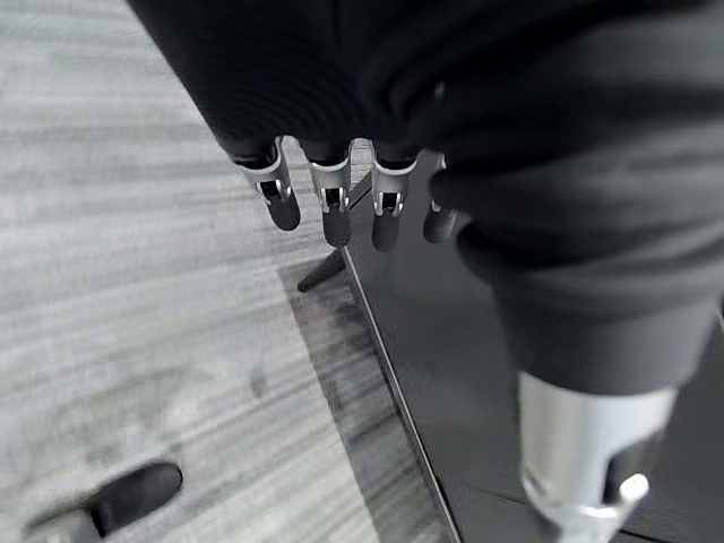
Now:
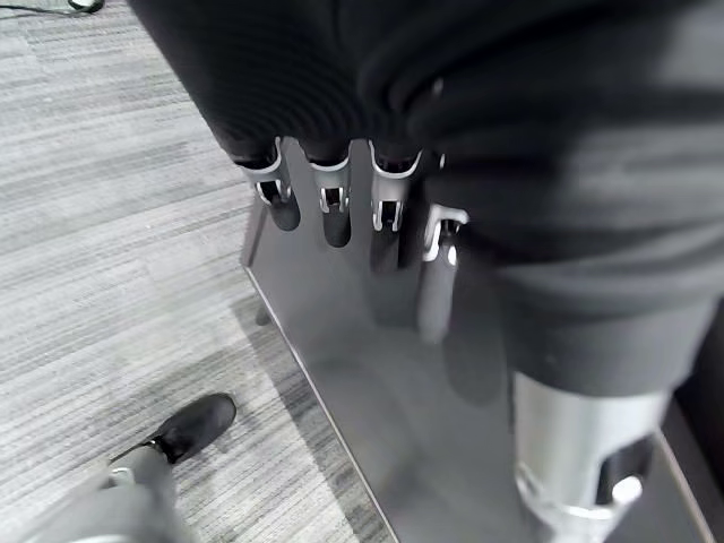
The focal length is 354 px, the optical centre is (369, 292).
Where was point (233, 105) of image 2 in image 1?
on the gripper
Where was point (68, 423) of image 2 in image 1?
[127, 346]
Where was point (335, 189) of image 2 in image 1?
on the gripper
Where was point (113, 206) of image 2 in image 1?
[190, 165]
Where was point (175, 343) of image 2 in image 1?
[229, 293]
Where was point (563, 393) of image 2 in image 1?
on the gripper
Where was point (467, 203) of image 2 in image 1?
on the gripper
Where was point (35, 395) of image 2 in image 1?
[101, 315]
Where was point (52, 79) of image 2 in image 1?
[151, 46]
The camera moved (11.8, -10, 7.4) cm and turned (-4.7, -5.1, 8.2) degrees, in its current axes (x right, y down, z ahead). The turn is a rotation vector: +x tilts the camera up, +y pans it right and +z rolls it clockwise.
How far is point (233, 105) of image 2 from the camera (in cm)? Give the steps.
Same point in image 1: it moves with the camera, so can't triangulate
Estimated depth: about 7.9 cm
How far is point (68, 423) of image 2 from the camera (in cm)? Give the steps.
Same point in image 1: (127, 346)
Lens distortion: small
Corrected for the turn = (127, 346) rotated by (4.7, 5.1, -8.2) degrees = (181, 344)
Shift in x = 181 - 68 = 113 px
Pixels from centre = 181 - 369 = -188 px
Depth = (focal length * move right - pixels from centre * move ahead) / shift = (354 * 11.8 - (-188) * 7.4) / 113 = (4177.2 - (-1391.2)) / 113 = 5568.4 / 113 = 49.3 cm
